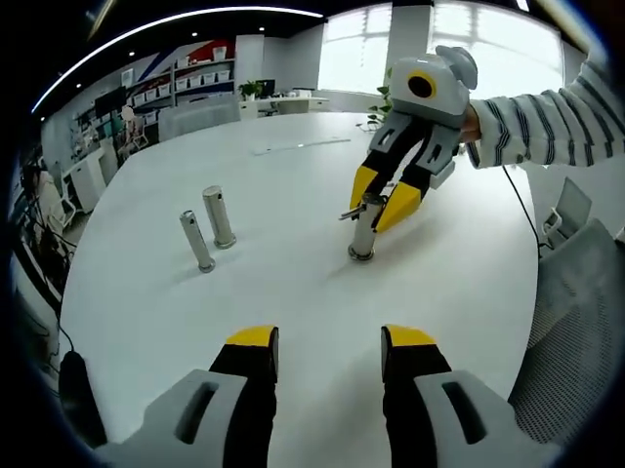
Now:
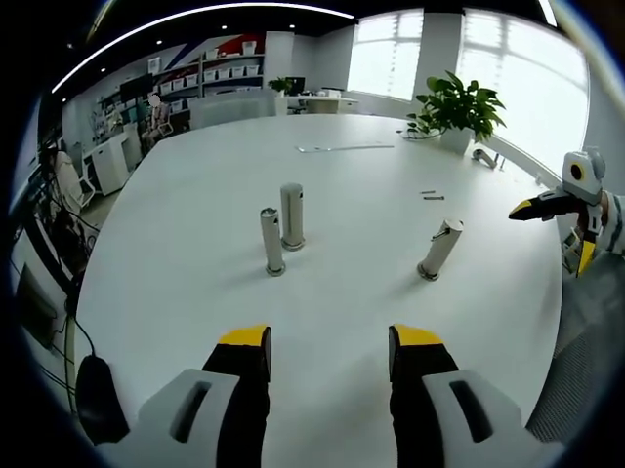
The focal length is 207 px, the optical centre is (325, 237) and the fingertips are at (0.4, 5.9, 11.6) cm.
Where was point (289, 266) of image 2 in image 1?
[220, 263]
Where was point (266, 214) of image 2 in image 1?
[185, 216]
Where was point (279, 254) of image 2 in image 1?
[206, 253]
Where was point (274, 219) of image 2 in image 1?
[191, 220]
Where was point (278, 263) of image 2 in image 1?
[207, 261]
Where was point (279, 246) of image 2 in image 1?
[204, 245]
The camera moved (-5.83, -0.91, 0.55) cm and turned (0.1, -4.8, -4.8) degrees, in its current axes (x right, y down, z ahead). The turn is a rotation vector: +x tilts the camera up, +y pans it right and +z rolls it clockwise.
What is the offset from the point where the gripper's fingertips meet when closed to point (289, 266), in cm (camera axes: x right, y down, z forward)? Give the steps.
In image 1: (220, 263)
Lens distortion: too large to triangulate
Depth ≈ 19.1 cm
Right of the camera = (x − centre x) × depth ÷ focal length = (289 − 325) × 19.1 ÷ 207 = -3.3 cm
Down from the camera = (y − centre y) × depth ÷ focal length = (266 − 237) × 19.1 ÷ 207 = 2.7 cm
From the fingertips = (right, down, depth) − fingertips = (-3.3, 2.7, 19.1) − (0.4, 5.9, 11.6) = (-3.7, -3.2, 7.5) cm
Between the fingers? no
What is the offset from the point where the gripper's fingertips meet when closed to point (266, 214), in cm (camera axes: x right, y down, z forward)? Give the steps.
In image 1: (185, 216)
Lens distortion: too large to triangulate
Depth ≈ 14.3 cm
Right of the camera ≈ -4.3 cm
Down from the camera ≈ -1.6 cm
From the fingertips = (right, down, depth) − fingertips = (-4.3, -1.6, 14.3) − (0.4, 5.9, 11.6) = (-4.7, -7.5, 2.7) cm
Between the fingers? no
